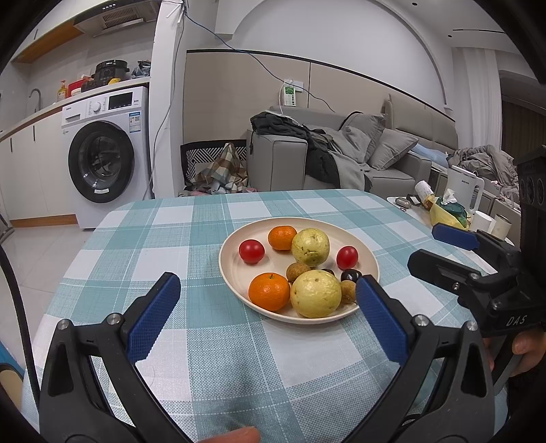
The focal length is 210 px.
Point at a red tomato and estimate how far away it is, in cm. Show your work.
Position in the image: (251, 249)
Edges: (242, 242), (260, 260)
Apparent size = √((260 - 242)² + (260 - 242)²) = 25 px
True size ≈ 3.1 cm
Distance = focal length × true size / apparent size = 210 × 3.1 / 25 = 26.0 cm
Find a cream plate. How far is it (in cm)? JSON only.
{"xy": [238, 274], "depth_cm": 24.0}
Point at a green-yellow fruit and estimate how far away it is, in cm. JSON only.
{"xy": [315, 292], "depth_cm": 16.7}
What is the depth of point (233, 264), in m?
0.254
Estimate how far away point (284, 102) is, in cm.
152.0
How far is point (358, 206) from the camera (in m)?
0.470
